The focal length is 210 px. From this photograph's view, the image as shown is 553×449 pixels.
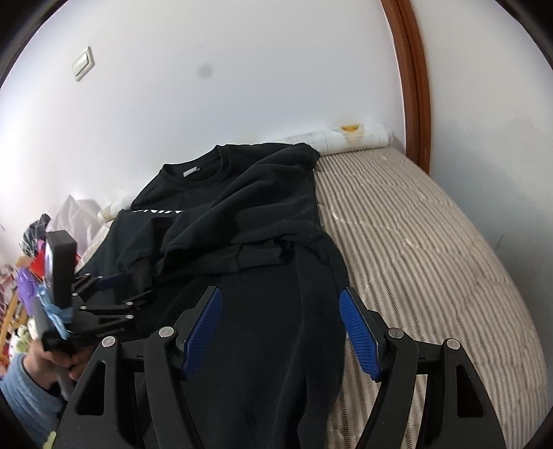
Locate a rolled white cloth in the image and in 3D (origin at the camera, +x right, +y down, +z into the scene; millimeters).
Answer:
[356, 136], at (165, -217, 407)

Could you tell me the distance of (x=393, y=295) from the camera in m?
0.181

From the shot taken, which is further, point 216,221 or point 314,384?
point 216,221

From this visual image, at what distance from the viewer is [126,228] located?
1.310 ft

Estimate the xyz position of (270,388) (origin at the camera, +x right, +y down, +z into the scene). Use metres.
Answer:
(-0.008, 0.127, 0.145)

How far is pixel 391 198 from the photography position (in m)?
0.278

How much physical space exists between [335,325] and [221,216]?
187 millimetres

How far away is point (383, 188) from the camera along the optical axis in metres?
0.299

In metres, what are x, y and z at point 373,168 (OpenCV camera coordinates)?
(0.171, -0.126, 0.353)

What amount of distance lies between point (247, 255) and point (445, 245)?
24.3 cm

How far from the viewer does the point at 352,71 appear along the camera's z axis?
0.353 meters

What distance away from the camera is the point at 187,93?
379mm

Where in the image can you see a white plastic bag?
(76, 214)

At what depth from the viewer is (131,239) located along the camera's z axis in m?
0.371

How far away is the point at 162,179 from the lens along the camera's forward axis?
457mm

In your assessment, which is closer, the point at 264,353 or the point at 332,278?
the point at 264,353

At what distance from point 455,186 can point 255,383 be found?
20.40 inches

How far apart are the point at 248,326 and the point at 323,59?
512mm

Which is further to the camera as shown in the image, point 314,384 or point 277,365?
point 277,365

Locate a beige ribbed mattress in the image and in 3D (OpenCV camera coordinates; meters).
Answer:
(431, 241), at (0.179, 0.006, 0.207)

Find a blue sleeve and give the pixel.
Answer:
[24, 390]
